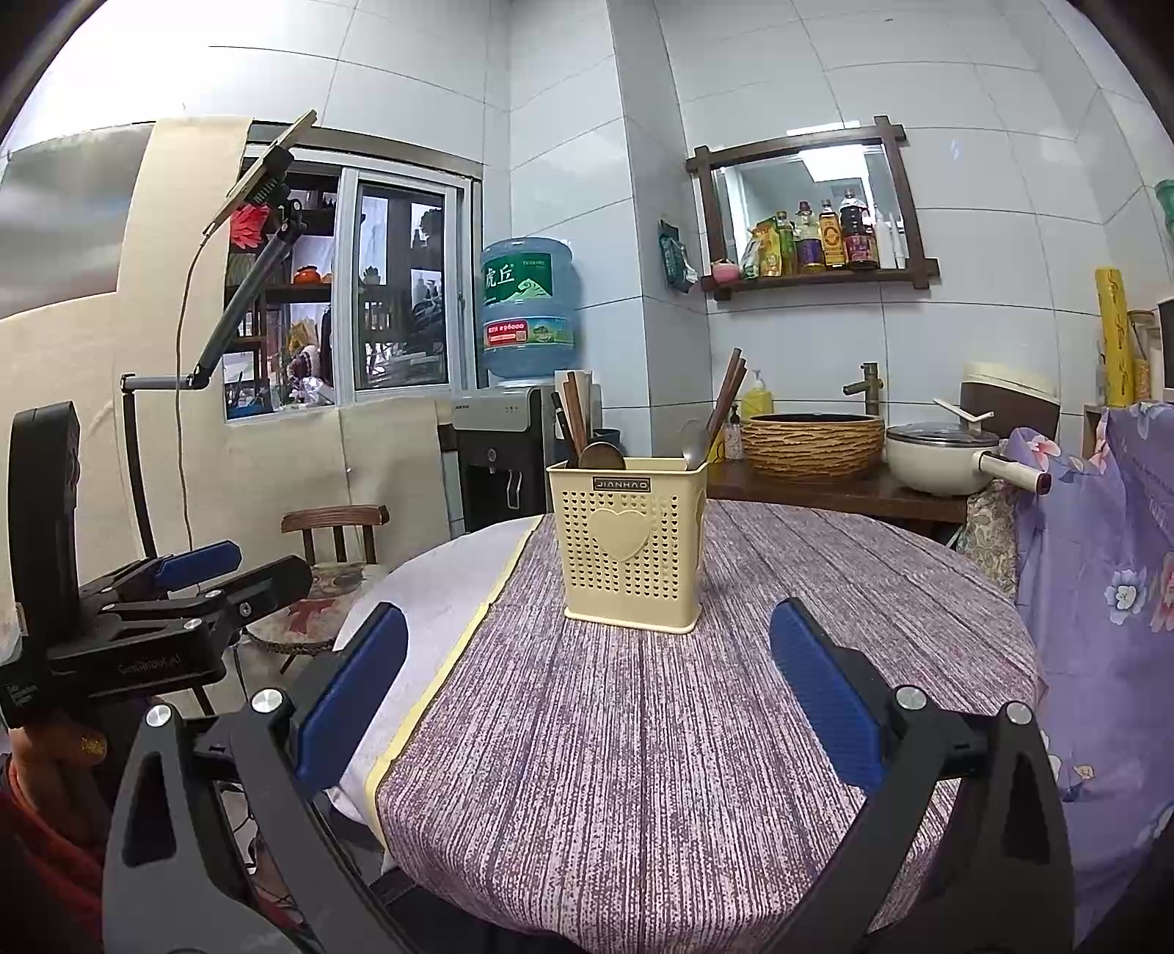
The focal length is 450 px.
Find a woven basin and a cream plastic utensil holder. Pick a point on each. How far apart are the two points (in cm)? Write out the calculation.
Woven basin: at (789, 445), depth ≈ 92.6 cm
Cream plastic utensil holder: at (629, 528), depth ≈ 39.6 cm
Difference in the image plane ≈ 42.3 cm
Depth difference = 92.6 - 39.6 = 53.0 cm
Total distance = sqrt(difference in the image plane^2 + depth difference^2) = sqrt(42.3^2 + 53.0^2) = 67.8 cm
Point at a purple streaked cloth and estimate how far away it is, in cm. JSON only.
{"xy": [617, 789], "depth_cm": 21.7}
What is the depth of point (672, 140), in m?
1.23
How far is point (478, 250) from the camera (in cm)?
129.3
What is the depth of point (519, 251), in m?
1.06
